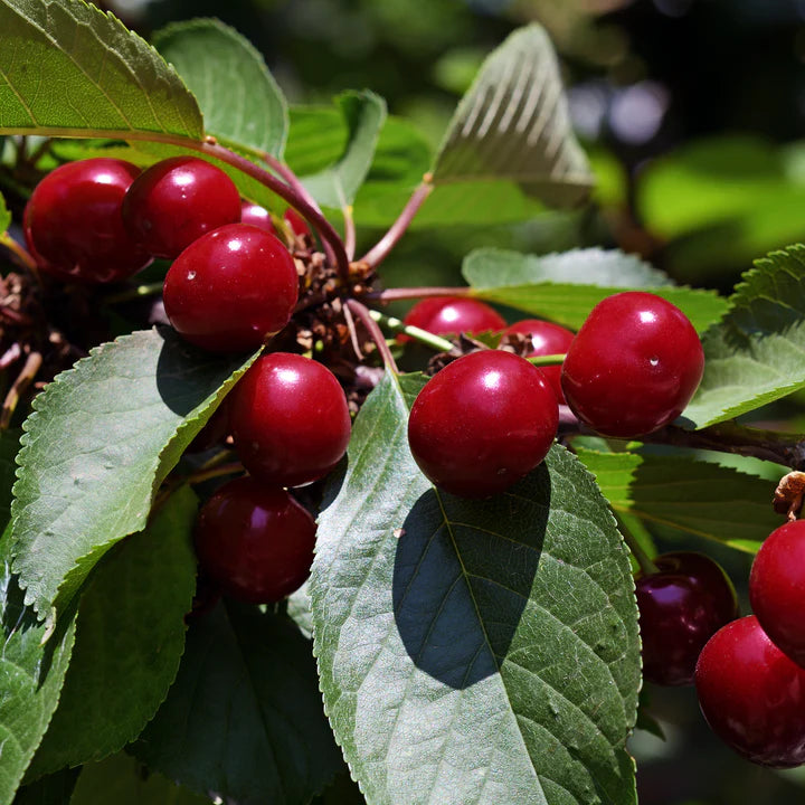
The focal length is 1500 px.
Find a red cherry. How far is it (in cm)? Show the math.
Position in the image: (482, 423)
Edges: (423, 472), (542, 375)
Size in the image = √((542 - 423)² + (472 - 375)²) = 154 px
Physical size ≈ 2.1 cm
Depth = focal length × physical size / size in the image = 1500 × 2.1 / 154 = 20.5 cm
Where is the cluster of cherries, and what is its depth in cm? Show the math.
Position in the image: (215, 318)
Edges: (121, 160), (309, 569)
Size in the image = √((309 - 121)² + (569 - 160)²) = 450 px
Physical size ≈ 6.7 cm
Depth = focal length × physical size / size in the image = 1500 × 6.7 / 450 = 22.3 cm
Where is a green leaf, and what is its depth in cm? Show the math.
Position in the image: (105, 452)
Edges: (20, 581), (181, 340)
Size in the image = √((181 - 20)² + (581 - 340)²) = 290 px
Physical size ≈ 4.0 cm
Depth = focal length × physical size / size in the image = 1500 × 4.0 / 290 = 20.7 cm
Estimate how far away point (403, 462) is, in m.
0.220
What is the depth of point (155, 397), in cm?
21.5
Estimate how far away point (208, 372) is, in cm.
21.9
